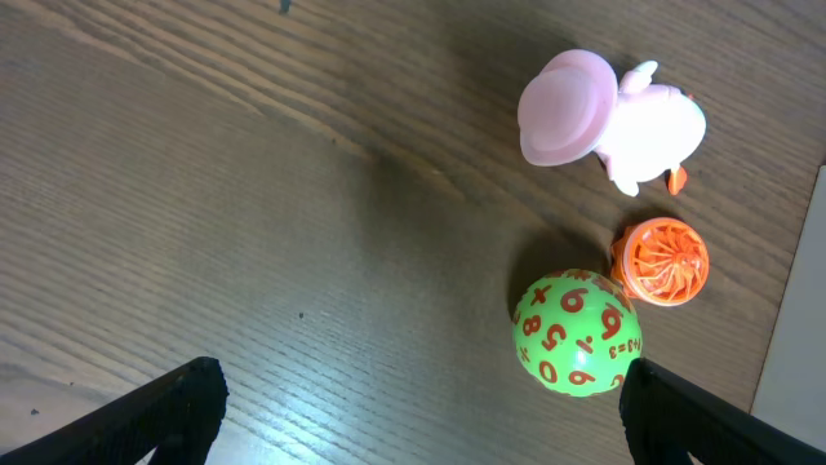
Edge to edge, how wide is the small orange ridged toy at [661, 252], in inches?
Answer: 2.1 in, roughly.
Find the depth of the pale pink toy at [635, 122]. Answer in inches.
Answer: Looks like 9.3 in.
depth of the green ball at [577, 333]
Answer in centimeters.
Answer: 19.8 cm, roughly.
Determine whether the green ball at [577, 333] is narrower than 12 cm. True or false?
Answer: true
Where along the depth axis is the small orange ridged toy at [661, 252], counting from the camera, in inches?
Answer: The small orange ridged toy at [661, 252] sits about 9.6 in away.
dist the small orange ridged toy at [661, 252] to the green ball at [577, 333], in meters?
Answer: Close to 0.089 m.
